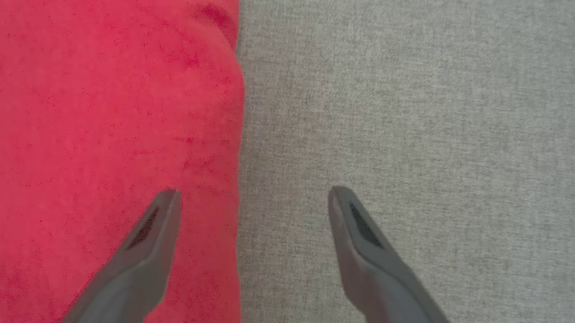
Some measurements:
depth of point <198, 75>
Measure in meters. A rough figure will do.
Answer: Approximately 0.12 m
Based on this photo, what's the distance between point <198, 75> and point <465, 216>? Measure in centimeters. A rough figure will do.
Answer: Approximately 12 cm
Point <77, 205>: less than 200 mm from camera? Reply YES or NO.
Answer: YES
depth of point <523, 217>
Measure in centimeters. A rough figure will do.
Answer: Approximately 16 cm
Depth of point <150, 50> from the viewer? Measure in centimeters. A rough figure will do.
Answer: Approximately 12 cm
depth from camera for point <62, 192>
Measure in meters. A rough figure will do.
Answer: Approximately 0.11 m
